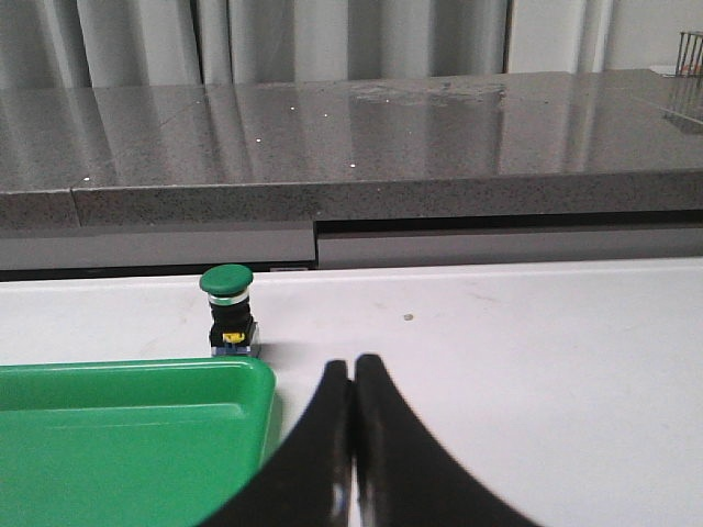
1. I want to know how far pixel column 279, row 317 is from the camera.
48.6 centimeters
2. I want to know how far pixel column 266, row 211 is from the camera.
52.3 centimeters
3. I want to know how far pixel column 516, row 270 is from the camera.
55.0 centimeters
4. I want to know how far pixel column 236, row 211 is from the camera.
52.4 centimeters
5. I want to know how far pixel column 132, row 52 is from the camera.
108.2 centimeters
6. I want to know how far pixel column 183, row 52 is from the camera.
104.1 centimeters
